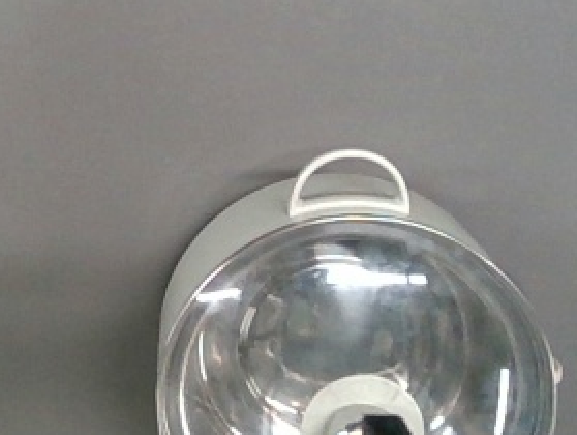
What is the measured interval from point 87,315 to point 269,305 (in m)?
0.14

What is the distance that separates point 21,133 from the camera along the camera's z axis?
0.57 m

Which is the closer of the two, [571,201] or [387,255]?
[387,255]

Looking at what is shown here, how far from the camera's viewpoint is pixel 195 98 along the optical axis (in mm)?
583

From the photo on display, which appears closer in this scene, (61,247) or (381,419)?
(381,419)

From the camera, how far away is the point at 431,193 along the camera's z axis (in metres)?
0.62

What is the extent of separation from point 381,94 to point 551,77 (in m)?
0.12

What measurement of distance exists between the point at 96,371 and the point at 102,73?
23.4 centimetres

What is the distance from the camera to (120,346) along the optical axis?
0.62 meters

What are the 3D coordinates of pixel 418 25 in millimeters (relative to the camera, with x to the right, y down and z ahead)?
(92, -138, 588)

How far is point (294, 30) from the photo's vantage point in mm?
579

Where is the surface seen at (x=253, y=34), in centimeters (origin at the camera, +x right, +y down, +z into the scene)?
(-2.6, -13.3, 57.7)

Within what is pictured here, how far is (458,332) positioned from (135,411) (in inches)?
9.97

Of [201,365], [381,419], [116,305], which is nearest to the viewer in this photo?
[381,419]

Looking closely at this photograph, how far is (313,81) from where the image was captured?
1.934 feet

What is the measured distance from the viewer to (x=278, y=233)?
48.4 centimetres

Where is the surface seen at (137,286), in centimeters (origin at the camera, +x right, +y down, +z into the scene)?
(-11.7, 5.3, 61.2)

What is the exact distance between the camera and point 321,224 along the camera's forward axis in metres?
0.49

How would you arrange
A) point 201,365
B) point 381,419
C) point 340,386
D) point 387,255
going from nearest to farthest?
point 381,419 < point 340,386 < point 201,365 < point 387,255

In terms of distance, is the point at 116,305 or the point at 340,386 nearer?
the point at 340,386

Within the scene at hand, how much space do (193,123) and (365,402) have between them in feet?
0.79

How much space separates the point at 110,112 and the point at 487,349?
0.31 metres

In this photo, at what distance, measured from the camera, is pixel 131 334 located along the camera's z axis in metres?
0.62
